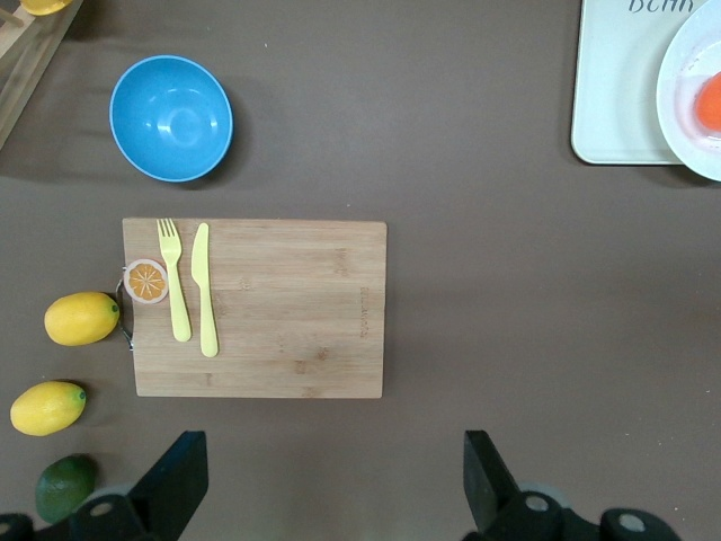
Can the hand, opened 7.6 cm, get around the orange near (143, 278)? Write 1 for yes and 0 for no.
Answer:
1
How far would I have to move to get from the blue bowl near (171, 115) to the orange near (143, 278) in a straight line (cm)?
Answer:
20.5 cm
